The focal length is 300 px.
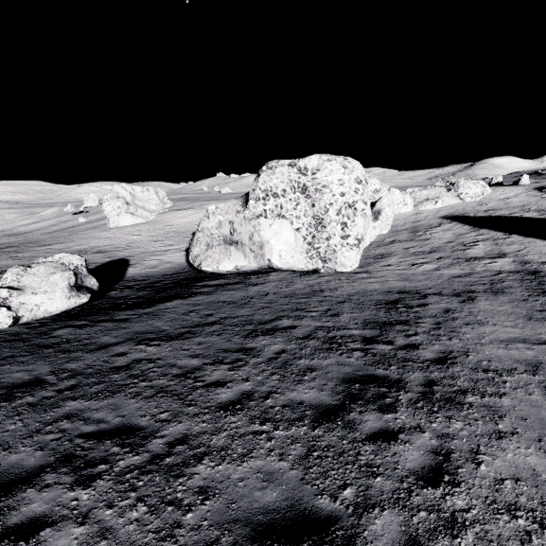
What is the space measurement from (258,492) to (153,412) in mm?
3253

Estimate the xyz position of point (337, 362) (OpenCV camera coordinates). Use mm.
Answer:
(1822, 2537, 8564)

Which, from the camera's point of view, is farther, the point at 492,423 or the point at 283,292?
the point at 283,292

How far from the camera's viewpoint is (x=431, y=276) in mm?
16593

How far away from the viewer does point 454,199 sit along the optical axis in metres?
35.3

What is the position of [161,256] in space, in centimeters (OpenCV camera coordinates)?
(-1350, -197, 3676)

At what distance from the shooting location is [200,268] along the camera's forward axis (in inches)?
872

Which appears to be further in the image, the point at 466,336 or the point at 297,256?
the point at 297,256

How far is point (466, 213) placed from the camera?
3045 centimetres

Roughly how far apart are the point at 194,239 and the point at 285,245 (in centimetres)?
948

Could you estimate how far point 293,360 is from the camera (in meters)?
8.87

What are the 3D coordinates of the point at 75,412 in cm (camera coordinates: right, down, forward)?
(-452, 318, 700)

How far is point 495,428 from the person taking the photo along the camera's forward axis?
5806mm

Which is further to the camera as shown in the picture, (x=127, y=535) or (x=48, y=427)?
(x=48, y=427)

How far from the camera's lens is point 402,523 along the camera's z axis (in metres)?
4.17

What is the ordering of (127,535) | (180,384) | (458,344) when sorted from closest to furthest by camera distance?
1. (127,535)
2. (180,384)
3. (458,344)

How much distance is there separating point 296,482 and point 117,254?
39.3 m

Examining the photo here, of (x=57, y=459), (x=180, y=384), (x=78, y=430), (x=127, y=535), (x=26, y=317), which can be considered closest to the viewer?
(x=127, y=535)

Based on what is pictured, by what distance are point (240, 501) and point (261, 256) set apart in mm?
15177

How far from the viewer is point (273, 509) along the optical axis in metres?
4.47

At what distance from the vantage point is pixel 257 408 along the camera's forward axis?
6796 mm

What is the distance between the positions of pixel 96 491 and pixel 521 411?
813 cm

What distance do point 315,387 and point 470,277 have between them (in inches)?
506
